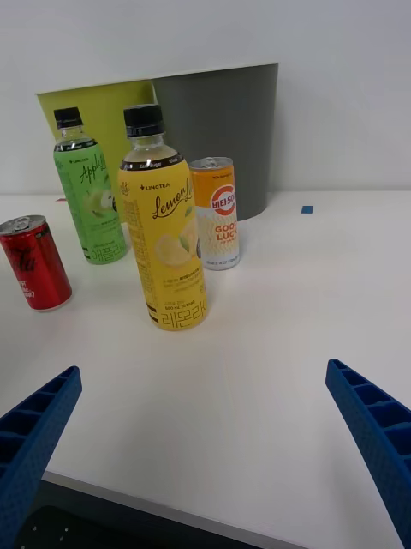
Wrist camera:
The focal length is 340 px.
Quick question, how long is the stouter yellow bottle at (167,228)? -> 8.1in.
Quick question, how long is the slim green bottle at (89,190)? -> 8.2in.
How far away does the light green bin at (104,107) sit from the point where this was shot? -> 20.4in.
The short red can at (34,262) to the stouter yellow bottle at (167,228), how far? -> 7.0in.
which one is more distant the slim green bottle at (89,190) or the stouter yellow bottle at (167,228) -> The slim green bottle.
